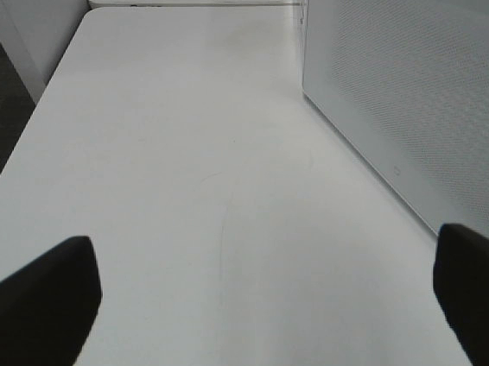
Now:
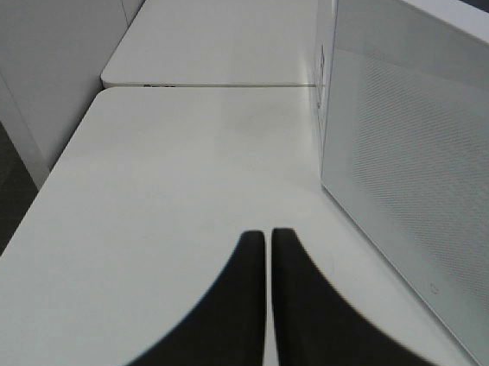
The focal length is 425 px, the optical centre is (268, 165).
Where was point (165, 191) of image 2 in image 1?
[157, 101]
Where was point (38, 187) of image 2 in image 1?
[36, 102]
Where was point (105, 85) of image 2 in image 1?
[92, 6]
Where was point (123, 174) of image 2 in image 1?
[117, 87]
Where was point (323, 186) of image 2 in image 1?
[304, 94]
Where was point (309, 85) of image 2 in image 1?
[294, 3]
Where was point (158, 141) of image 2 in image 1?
[148, 58]
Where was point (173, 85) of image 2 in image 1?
[159, 5]
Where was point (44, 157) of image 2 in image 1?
[39, 72]
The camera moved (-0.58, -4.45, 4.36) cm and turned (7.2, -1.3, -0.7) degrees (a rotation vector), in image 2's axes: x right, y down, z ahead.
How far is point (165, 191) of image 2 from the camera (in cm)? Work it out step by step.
Match in image 1: (157, 101)
Lens distortion: small
Corrected for the turn = (157, 101) rotated by (-7.2, 1.3, 0.7) degrees = (169, 154)
Parallax in y = 154 - 191 = -37 px
Pixels from centre = 154 - 165 = -11 px
Depth = (focal length * move down - pixels from centre * move ahead) / parallax = (425 * (-4.45) - (-11) * 4.36) / (-37) = (-1891.25 - (-47.96)) / (-37) = -1843.29 / (-37) = 49.8 cm
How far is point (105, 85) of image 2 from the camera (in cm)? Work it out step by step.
Match in image 1: (92, 6)
Lens distortion: small
Corrected for the turn = (92, 6) rotated by (-7.2, 1.3, 0.7) degrees = (111, 64)
Parallax in y = 64 - 85 = -21 px
Pixels from centre = 64 - 165 = -101 px
Depth = (focal length * move down - pixels from centre * move ahead) / parallax = (425 * (-4.45) - (-101) * 4.36) / (-21) = (-1891.25 - (-440.36)) / (-21) = -1450.89 / (-21) = 69.1 cm
